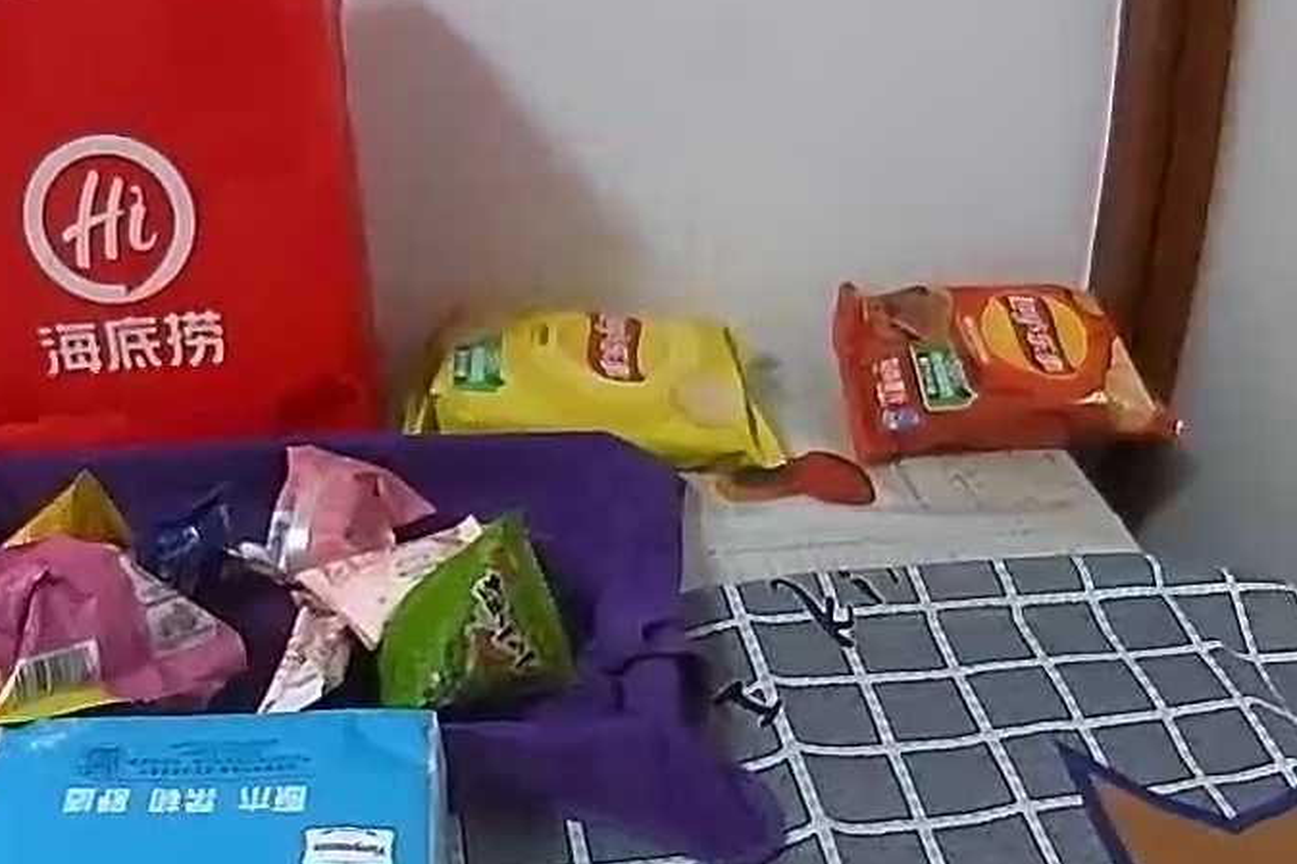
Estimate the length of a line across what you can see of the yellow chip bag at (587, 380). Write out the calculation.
Real size ≈ 17.7 cm
Edges: (431, 350), (766, 415)
Apparent size = √((766 − 431)² + (415 − 350)²) = 341 px
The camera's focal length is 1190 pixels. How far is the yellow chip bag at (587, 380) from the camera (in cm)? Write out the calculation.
Depth = focal length × real size / apparent size = 1190 × 17.7 / 341 = 61.8 cm
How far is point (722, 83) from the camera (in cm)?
61.7
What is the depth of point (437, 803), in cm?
35.6
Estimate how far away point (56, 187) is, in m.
0.498
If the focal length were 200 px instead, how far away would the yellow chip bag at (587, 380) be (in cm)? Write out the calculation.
Depth = focal length × real size / apparent size = 200 × 17.7 / 341 = 10.4 cm
